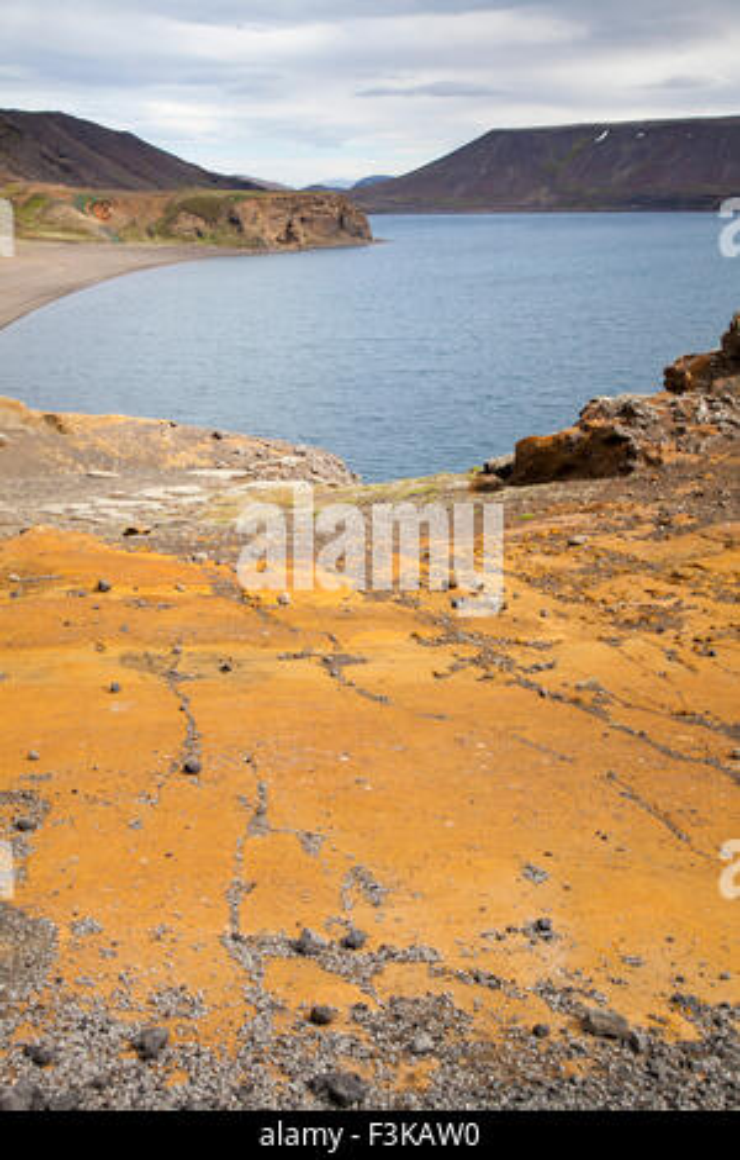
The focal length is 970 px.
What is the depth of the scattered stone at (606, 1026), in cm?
521.1
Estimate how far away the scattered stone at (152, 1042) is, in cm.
500.4
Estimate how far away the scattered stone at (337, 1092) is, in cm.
478.1
